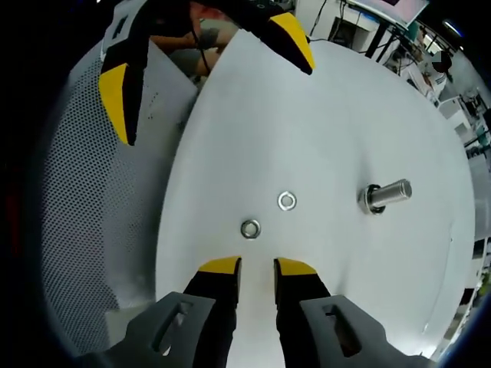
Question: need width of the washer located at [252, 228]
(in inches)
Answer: 0.7 in

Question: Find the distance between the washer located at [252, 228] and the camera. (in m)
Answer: 0.152 m

